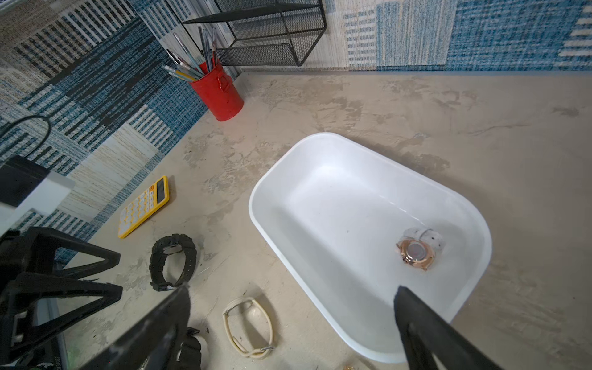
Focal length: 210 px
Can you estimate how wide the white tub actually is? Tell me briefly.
Side to side, the width of the white tub is about 0.17 meters.
